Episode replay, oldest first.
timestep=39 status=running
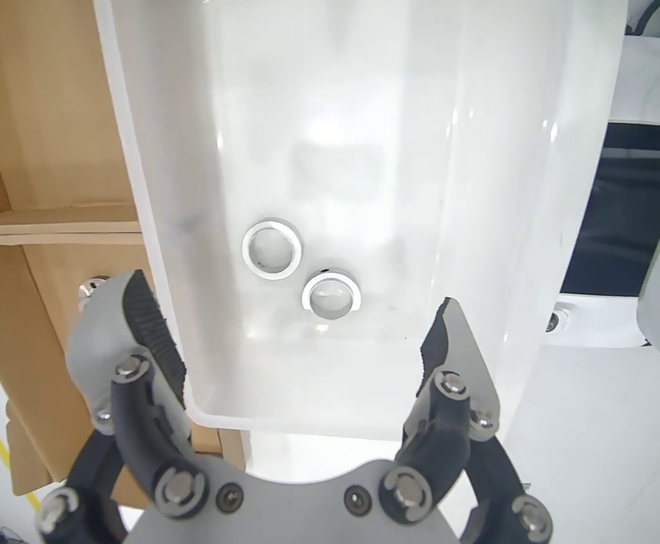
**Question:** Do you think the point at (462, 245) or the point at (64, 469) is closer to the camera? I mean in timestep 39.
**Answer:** point at (462, 245)

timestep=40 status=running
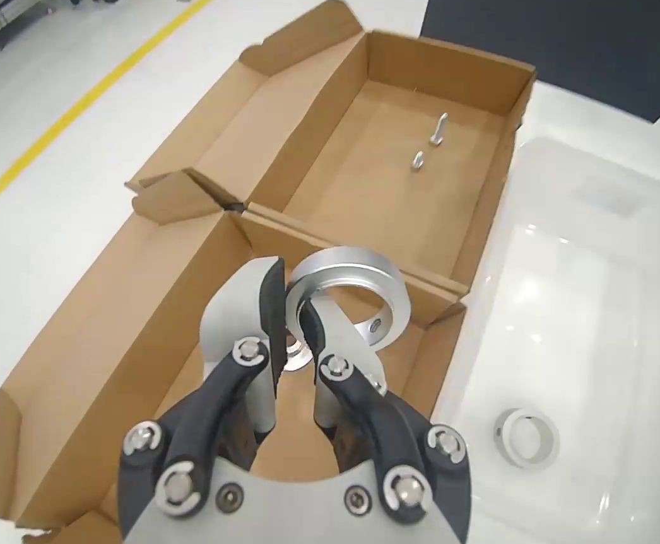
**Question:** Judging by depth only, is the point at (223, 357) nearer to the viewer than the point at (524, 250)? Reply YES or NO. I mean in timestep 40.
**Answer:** YES

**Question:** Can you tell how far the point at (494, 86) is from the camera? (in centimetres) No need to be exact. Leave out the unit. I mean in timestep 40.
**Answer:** 40

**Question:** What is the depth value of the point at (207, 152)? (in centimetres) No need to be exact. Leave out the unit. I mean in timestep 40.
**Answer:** 46

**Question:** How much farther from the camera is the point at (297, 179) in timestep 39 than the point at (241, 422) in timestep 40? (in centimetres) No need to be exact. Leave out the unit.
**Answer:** 15

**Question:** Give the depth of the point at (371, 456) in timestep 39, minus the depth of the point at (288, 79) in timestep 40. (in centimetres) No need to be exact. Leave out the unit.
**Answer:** -11

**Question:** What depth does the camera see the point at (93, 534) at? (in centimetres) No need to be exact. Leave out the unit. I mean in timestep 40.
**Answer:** 19

